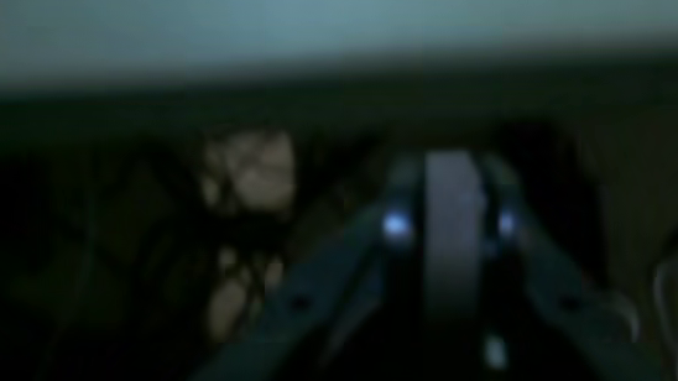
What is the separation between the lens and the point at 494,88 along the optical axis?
0.167m

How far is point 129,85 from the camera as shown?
0.171 m

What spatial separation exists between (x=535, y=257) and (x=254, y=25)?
9.9 cm

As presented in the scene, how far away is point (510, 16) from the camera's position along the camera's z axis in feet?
0.507

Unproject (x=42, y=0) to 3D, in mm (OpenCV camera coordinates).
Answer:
(-70, -45, 176)

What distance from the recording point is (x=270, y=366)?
2.99 inches

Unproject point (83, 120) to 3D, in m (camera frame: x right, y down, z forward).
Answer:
(-0.066, -0.018, 0.189)

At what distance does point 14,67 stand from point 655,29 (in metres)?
0.151

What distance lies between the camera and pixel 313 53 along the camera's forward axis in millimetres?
162

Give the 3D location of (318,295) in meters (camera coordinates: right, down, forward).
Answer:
(-0.002, 0.014, 0.090)

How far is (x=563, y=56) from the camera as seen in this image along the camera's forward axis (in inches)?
6.02

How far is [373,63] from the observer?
6.29 inches

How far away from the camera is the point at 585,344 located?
0.074 m

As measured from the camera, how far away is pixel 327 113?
0.604 feet
